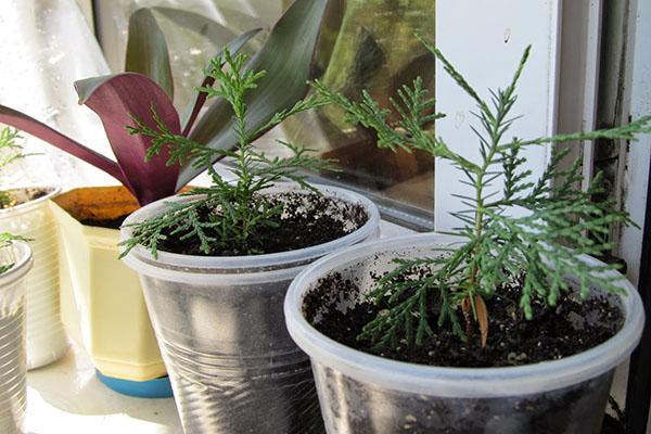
How far is the blue plastic lid from where the picture was taken? Report lengths in meters. Roughly is fine.
Answer:
0.48
From the viewpoint of this shot, is the purple leaf seen at (133,147) under 0.2 m away?
Answer:
no
Is the rim of plastic cup seen at (444,373) located more distant from the camera compared to the spot at pixel (34,43)?
Answer:
no
How much further from the lens than the spot at pixel (424,5) is the spot at pixel (208,29)? Report lengths in meters. Roughly is fine.
Answer:
0.17
Estimate how far the rim of plastic cup seen at (444,373) lies from the purple leaf seen at (133,147) in the physical scene. Report lengths in meters. Roughly is fine.
Answer:
0.21
what is distance between the yellow plastic container seen at (107,284) and the blue plastic lid seen at (139,386)
Report lengths in meters. Roughly is fine.
Answer:
0.05
What is the depth value of the yellow plastic container? Report lengths in meters. Roughly is fine.
Answer:
0.46
Could you estimate how far the spot at pixel (96,326) is from the camera? Report lengths in meters. Roughly is fine.
Answer:
0.47
